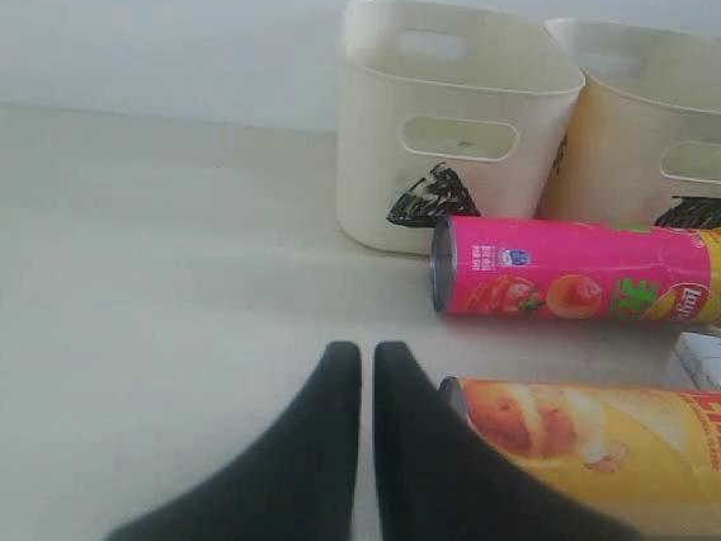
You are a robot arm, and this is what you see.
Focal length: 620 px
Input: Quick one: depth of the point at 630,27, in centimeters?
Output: About 58.9 cm.
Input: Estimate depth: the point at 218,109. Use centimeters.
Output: About 65.9 cm.
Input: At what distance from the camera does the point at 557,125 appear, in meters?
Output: About 0.422 m.
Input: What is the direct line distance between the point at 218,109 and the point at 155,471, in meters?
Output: About 0.441 m.
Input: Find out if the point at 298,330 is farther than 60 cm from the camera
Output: No.
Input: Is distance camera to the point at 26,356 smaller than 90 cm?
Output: Yes.
